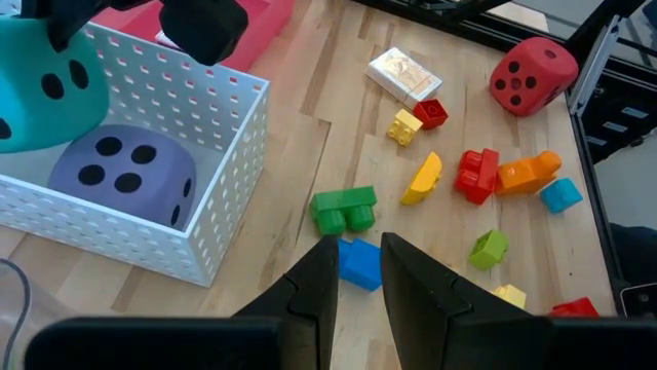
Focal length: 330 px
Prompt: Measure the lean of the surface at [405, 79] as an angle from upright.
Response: approx. 88 degrees

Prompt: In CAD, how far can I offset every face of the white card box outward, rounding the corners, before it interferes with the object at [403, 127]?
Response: approx. 1.6in

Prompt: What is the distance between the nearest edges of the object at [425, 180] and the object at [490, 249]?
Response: approx. 2.8in

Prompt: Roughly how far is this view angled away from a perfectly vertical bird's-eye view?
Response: approx. 33 degrees

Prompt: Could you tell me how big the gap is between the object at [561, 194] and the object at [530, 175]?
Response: approx. 0.5in

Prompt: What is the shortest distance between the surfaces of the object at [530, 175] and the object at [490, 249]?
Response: approx. 2.8in

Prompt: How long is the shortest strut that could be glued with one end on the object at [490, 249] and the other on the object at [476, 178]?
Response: approx. 1.8in

